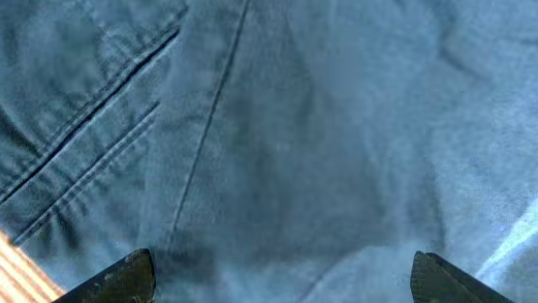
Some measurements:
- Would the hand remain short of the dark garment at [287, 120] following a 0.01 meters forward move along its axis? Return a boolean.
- True
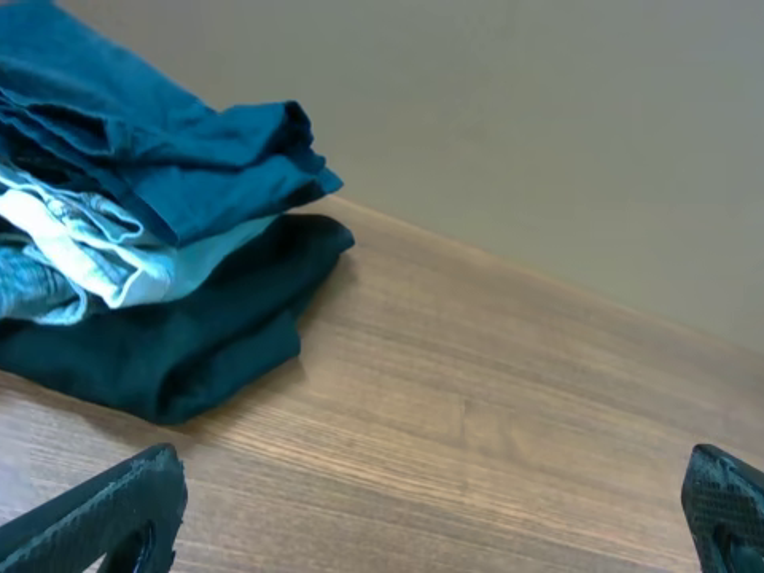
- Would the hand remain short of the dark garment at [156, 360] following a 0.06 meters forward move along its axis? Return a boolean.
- True
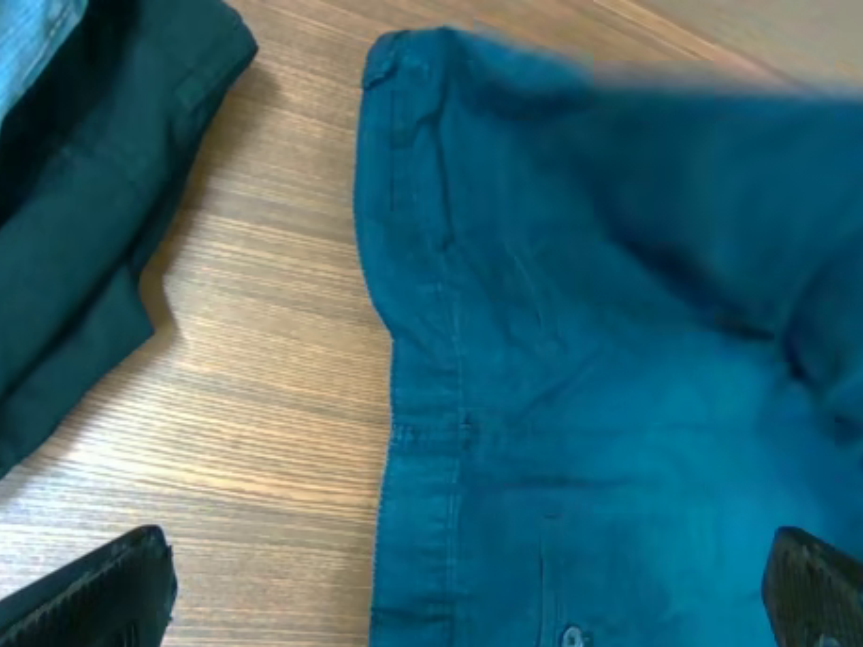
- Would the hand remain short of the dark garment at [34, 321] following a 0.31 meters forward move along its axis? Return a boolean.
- False
